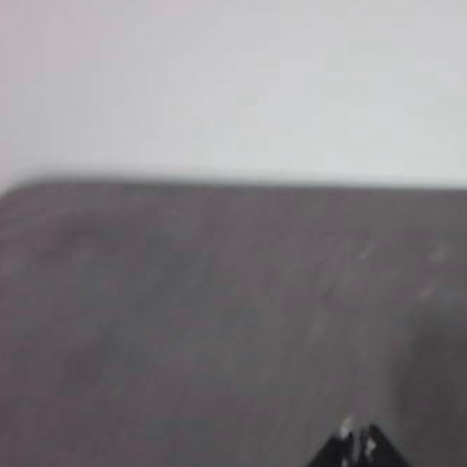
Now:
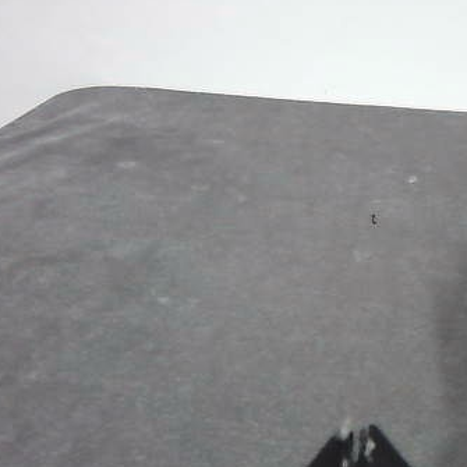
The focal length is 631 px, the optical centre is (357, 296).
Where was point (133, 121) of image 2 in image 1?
[89, 209]
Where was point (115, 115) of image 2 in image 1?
[70, 203]
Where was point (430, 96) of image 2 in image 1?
[378, 173]
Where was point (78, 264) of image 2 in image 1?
[33, 357]
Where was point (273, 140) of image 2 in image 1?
[229, 221]
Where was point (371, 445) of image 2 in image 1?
on the gripper
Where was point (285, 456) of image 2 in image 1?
out of view
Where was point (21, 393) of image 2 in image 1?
out of view
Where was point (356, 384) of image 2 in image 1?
hidden
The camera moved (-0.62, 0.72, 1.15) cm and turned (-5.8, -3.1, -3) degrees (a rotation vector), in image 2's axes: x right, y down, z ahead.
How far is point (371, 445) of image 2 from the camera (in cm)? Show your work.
In image 1: it moves with the camera, so can't triangulate
Depth ≈ 11.1 cm
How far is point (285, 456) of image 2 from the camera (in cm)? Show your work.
In image 1: out of view, so can't triangulate
Depth ≈ 27.1 cm
